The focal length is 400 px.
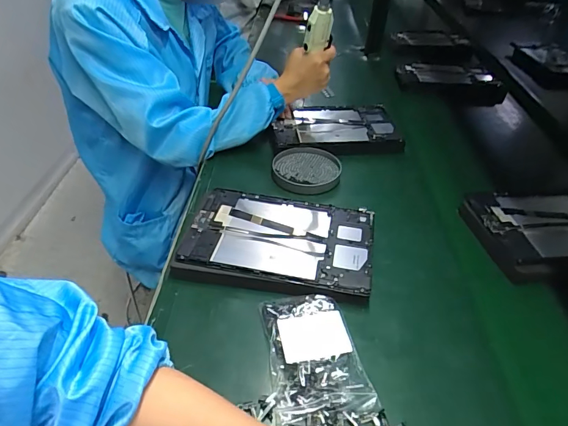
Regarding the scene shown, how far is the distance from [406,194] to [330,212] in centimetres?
16.4

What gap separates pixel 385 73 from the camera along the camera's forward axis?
1153mm

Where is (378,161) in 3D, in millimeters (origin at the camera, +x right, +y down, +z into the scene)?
(173, -94, 728)

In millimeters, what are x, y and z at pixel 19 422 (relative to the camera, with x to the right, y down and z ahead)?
(-162, 129, 244)

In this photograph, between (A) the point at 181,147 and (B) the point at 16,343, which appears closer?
(B) the point at 16,343

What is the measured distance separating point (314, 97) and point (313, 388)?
668 mm

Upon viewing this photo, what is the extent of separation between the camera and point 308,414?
0.367 metres

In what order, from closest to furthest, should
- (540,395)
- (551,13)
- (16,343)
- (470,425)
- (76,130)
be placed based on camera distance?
1. (16,343)
2. (470,425)
3. (540,395)
4. (76,130)
5. (551,13)

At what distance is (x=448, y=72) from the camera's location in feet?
3.478

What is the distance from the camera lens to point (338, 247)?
0.523 m

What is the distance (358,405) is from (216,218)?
0.296 metres

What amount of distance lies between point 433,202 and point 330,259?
25.2cm

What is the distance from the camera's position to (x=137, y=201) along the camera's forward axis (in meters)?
0.846

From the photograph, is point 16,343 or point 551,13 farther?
point 551,13

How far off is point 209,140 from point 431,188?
392 millimetres

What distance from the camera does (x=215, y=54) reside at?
957 millimetres

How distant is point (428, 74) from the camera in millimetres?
1059

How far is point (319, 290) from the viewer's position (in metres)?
0.469

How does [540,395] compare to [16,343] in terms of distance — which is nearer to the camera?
[16,343]

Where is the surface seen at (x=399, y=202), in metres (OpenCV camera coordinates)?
(0.184, -0.016, 0.637)

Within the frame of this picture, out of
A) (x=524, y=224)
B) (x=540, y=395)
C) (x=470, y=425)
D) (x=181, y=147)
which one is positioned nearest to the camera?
(x=470, y=425)

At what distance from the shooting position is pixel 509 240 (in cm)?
55.9

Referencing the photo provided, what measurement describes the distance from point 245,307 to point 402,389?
19.1 cm
